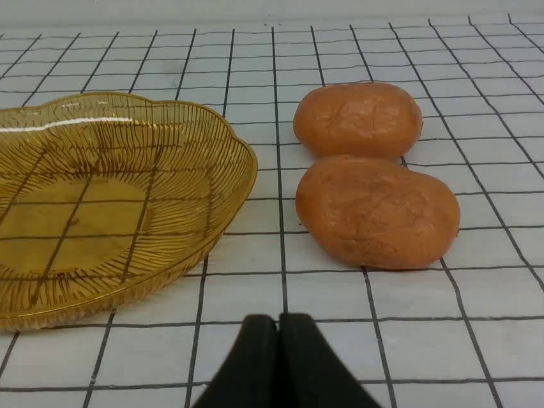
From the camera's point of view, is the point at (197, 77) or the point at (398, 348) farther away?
point at (197, 77)
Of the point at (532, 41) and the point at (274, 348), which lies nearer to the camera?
point at (274, 348)
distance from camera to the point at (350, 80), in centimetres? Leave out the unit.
60.0
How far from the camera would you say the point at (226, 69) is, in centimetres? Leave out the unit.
62.7
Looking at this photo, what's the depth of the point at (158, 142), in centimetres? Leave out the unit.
45.8
